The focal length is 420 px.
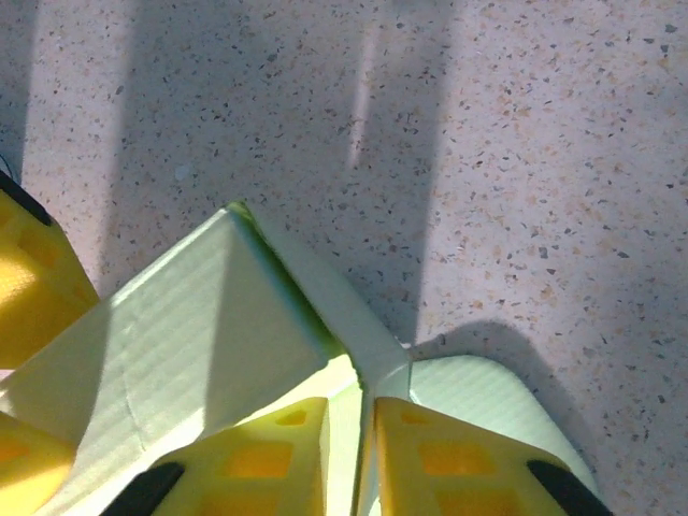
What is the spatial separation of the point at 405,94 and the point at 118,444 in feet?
0.555

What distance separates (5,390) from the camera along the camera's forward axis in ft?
0.288

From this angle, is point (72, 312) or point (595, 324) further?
point (595, 324)

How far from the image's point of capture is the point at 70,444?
0.080 meters

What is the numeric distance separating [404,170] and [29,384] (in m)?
0.147

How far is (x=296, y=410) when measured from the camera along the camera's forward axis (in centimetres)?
8.2

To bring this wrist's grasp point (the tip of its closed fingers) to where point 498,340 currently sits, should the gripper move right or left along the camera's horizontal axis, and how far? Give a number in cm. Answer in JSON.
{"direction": "right", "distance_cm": 5.7}

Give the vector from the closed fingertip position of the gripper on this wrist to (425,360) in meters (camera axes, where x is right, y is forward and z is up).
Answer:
(0.030, 0.073, -0.004)

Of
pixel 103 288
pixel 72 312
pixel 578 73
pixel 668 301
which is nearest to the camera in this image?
pixel 72 312

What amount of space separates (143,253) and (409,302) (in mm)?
127

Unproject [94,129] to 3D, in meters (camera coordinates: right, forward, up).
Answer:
(-0.132, 0.219, 0.070)

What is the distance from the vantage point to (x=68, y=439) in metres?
0.082

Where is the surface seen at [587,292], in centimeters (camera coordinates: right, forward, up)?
(9.2, 15.8, -1.2)

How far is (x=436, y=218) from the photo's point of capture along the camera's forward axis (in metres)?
0.175

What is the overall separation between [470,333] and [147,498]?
13.2 cm

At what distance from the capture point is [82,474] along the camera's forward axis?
0.080 metres

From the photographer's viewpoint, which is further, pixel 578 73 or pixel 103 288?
pixel 103 288

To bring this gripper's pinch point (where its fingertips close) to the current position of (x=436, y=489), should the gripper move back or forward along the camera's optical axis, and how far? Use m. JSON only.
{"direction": "back", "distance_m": 0.036}

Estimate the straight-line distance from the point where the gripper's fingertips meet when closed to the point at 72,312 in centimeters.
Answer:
7.2

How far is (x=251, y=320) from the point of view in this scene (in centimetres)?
7.5

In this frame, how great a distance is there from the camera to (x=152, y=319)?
80 mm

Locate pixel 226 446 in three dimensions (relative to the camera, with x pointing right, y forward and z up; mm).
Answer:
(-20, 69, -31)

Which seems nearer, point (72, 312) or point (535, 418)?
point (72, 312)

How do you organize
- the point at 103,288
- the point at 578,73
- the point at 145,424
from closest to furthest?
the point at 145,424, the point at 578,73, the point at 103,288

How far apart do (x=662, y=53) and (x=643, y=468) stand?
6.27 inches

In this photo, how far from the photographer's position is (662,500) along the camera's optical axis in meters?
0.142

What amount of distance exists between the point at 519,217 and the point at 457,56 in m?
0.078
